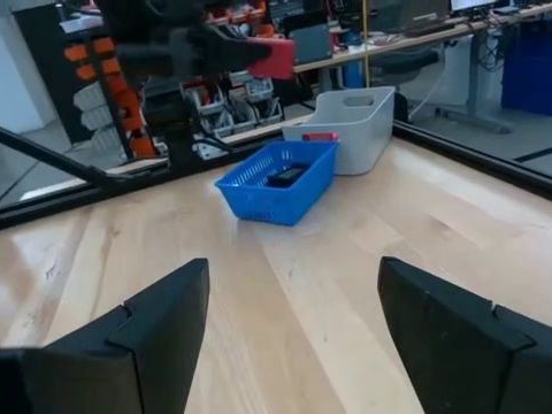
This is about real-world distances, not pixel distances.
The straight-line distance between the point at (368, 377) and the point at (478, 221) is 226 millimetres.
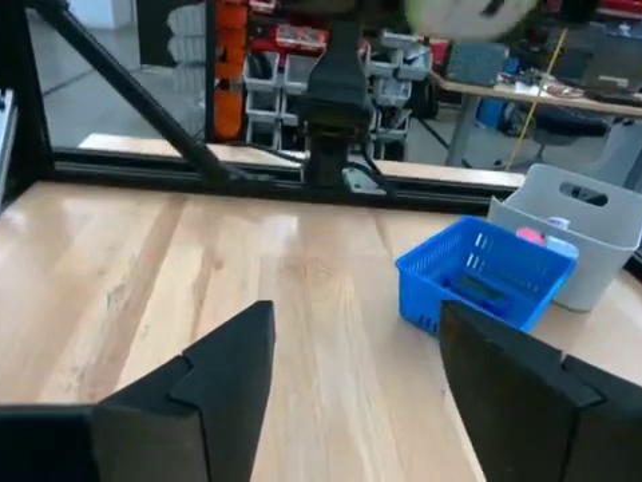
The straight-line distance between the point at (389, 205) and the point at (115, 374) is 393 millimetres.
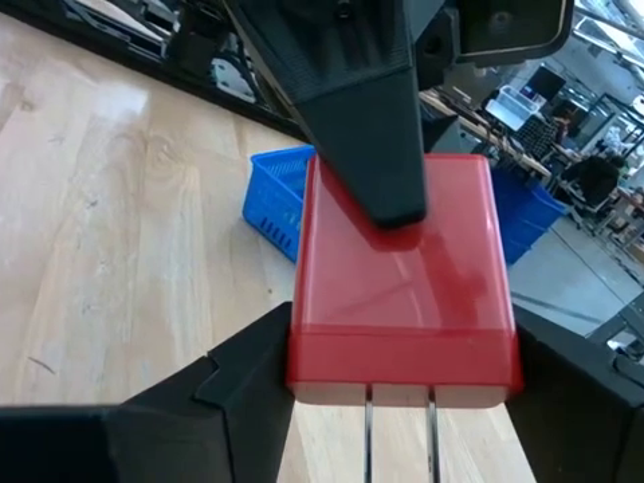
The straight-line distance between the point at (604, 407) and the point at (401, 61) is 78 millimetres.
